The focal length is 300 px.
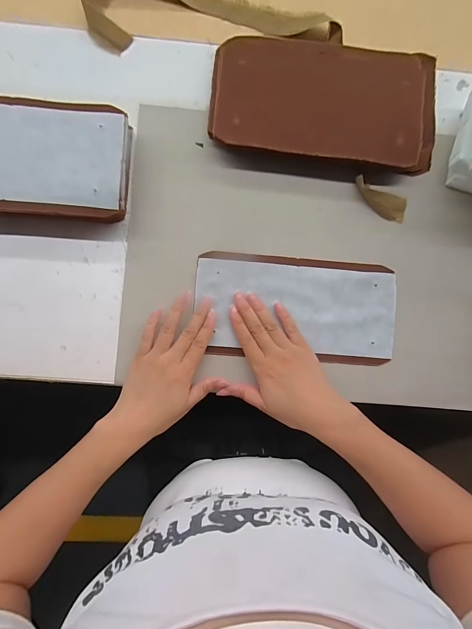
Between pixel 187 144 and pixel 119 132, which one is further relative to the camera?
pixel 187 144

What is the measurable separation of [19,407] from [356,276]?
1071mm

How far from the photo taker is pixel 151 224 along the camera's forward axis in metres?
0.394

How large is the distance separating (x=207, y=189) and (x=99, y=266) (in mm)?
171

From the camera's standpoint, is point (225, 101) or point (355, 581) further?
point (225, 101)

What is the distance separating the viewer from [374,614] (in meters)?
0.186

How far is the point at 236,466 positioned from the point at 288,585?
182mm

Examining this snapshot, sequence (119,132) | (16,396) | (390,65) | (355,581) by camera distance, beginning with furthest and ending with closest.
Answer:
1. (16,396)
2. (390,65)
3. (119,132)
4. (355,581)

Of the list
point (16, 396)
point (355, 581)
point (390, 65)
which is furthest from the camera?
point (16, 396)

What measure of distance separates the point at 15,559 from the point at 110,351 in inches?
8.52

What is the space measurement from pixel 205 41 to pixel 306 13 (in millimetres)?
138

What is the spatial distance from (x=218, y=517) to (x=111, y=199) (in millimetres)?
343

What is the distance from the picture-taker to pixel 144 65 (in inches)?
16.50

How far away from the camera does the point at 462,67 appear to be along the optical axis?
1.398ft

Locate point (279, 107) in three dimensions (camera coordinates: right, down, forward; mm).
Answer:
(54, -255, 387)

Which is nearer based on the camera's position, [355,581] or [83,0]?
[355,581]

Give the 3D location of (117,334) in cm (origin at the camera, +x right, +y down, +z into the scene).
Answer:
(-14.8, 2.5, 37.7)

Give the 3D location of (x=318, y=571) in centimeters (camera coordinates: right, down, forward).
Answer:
(5.7, 17.9, 20.5)

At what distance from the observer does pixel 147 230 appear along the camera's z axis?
393 mm

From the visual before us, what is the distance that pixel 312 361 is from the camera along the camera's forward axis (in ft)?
1.178

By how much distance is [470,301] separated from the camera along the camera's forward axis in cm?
40.3

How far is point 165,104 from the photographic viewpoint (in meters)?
0.408

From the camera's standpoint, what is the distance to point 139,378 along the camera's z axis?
34.4 centimetres
